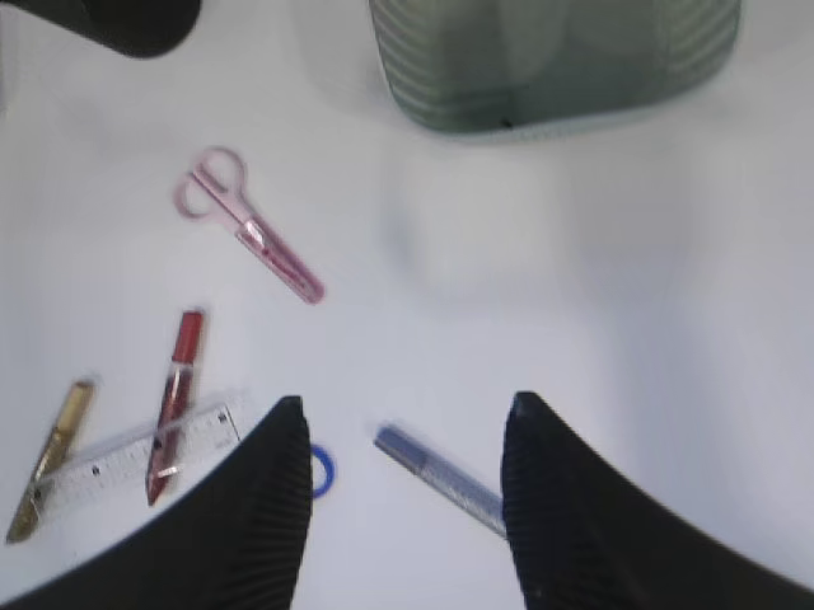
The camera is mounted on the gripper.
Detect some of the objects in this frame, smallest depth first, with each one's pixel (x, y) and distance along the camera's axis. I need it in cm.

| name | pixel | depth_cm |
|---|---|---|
| dark gray marker | [485, 506] | 35.8 |
| blue ring | [318, 453] | 38.6 |
| clear plastic ruler | [207, 430] | 39.2 |
| pink scissors | [232, 209] | 39.4 |
| red pen | [178, 385] | 40.0 |
| gold pen | [78, 400] | 41.9 |

